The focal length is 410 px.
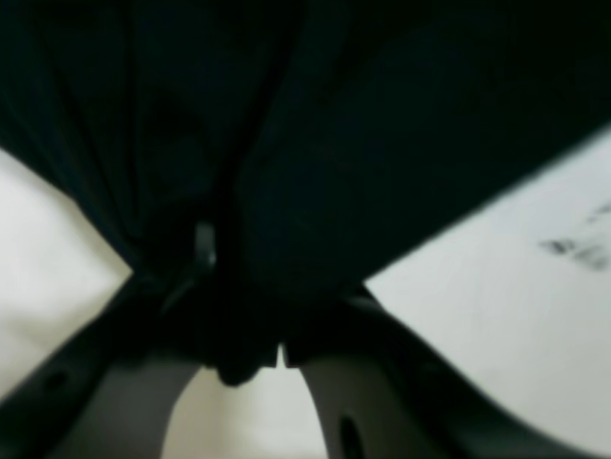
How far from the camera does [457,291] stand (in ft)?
0.419

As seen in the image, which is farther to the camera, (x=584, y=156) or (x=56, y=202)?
(x=56, y=202)

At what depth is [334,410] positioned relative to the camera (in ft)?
0.276

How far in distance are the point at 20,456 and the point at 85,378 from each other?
0.044ft

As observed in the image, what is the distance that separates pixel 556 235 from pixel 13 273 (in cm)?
20.7

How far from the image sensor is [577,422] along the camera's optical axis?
12.6cm

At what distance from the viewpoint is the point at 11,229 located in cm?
16.3

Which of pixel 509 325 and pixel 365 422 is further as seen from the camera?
pixel 509 325

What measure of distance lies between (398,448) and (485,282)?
0.077m

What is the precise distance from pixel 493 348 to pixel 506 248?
31mm

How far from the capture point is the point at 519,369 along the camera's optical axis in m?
0.128

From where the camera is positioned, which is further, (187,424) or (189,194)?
(187,424)

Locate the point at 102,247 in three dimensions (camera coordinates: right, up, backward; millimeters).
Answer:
(-83, -7, -155)

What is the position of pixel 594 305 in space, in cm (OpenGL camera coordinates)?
(7.8, -2.1, -12.1)

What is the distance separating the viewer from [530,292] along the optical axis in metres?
0.124

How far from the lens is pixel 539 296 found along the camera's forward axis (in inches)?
4.86

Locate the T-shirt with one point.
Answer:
(286, 121)

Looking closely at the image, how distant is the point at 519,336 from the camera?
0.126 m
